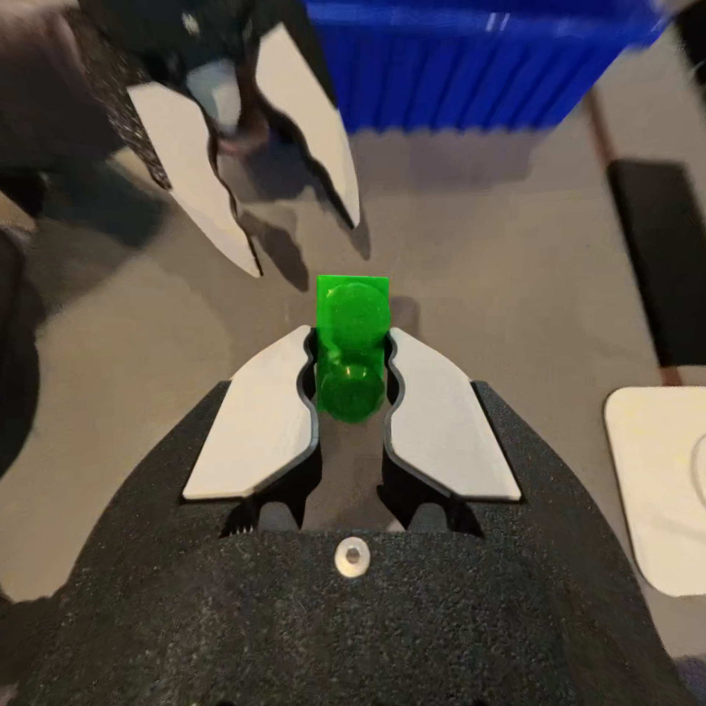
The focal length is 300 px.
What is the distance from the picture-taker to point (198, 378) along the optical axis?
0.243m

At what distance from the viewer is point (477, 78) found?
0.286 meters

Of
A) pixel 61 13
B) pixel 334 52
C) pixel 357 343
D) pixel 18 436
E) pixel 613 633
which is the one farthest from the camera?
pixel 334 52

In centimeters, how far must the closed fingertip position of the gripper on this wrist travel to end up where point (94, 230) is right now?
27.7

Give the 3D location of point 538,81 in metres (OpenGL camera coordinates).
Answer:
(0.185, 0.271, -0.295)

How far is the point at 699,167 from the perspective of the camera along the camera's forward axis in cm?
36.9

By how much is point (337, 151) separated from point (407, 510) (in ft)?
0.551

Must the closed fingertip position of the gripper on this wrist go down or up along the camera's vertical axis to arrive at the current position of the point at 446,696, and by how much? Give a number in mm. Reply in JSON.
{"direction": "down", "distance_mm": 52}

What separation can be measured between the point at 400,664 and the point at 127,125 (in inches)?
7.94

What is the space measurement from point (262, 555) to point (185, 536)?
1.7 cm

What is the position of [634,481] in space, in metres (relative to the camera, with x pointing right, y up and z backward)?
(0.246, -0.113, -0.259)

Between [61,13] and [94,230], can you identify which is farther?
[94,230]

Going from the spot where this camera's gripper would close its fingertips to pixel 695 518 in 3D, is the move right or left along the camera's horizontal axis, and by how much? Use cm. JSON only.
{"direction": "right", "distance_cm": 29.8}

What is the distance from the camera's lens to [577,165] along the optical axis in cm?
34.7

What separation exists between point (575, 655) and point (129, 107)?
8.55 inches

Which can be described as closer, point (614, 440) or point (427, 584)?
point (427, 584)

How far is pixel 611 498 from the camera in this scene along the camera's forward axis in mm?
257

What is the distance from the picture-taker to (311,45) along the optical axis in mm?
143

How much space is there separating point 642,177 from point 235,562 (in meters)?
0.533

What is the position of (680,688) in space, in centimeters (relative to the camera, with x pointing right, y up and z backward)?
(4.3, -4.5, -3.9)

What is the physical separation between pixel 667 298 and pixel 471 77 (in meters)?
0.303

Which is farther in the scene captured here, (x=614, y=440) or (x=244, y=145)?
(x=614, y=440)

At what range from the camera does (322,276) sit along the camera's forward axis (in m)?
0.125

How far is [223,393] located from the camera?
88 mm

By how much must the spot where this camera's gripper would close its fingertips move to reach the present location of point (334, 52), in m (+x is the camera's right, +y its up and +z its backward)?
(-0.015, 0.240, -0.103)

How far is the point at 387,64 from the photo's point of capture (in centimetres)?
26.0

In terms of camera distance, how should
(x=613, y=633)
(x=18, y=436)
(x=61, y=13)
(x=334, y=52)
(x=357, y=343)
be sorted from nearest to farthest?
(x=613, y=633) < (x=357, y=343) < (x=61, y=13) < (x=18, y=436) < (x=334, y=52)
